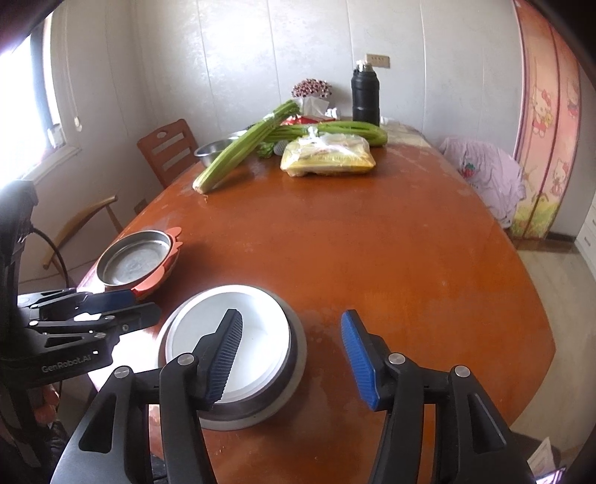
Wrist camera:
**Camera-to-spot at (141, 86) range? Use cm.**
92.0

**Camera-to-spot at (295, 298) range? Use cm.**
26.8

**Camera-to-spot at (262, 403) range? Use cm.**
14.1

